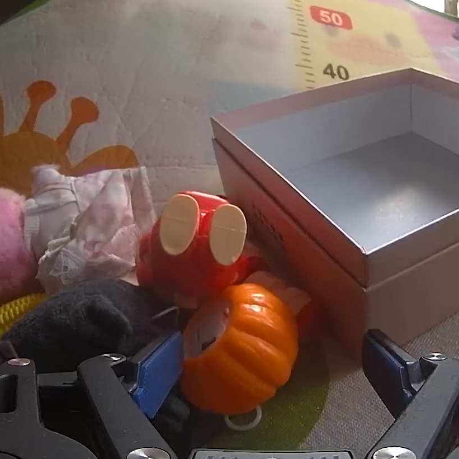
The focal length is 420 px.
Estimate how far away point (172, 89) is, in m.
0.379
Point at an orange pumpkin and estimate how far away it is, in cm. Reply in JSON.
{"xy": [240, 341], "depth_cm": 15.8}
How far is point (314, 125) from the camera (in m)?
0.345
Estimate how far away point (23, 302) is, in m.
0.221
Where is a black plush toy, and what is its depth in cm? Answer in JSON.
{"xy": [100, 316], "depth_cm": 14.3}
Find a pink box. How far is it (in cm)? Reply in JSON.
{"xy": [401, 193], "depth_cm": 30.8}
